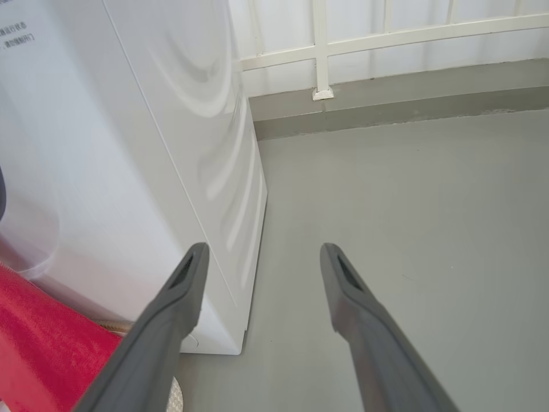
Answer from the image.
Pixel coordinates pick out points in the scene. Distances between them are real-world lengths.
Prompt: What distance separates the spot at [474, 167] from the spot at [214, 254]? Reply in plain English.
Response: Straight line: 0.749 m.

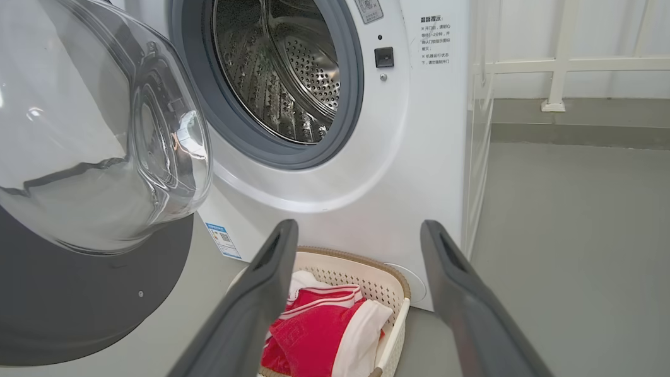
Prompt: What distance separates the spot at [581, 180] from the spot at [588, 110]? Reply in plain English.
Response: Straight line: 0.377 m.

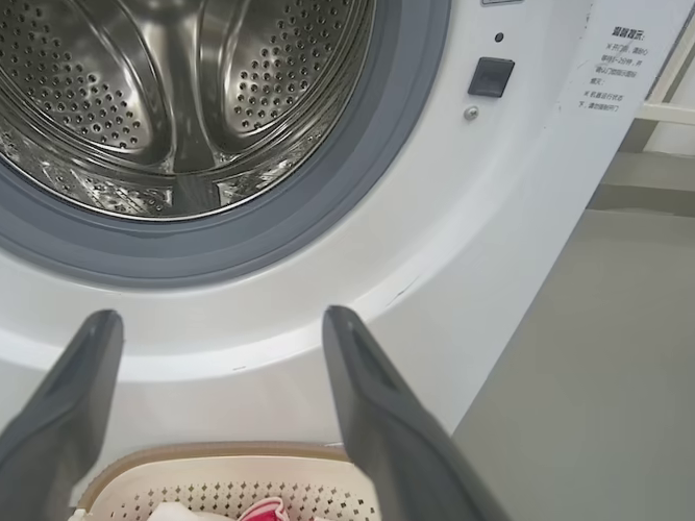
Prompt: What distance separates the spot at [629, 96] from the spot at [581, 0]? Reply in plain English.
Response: Straight line: 0.063 m.

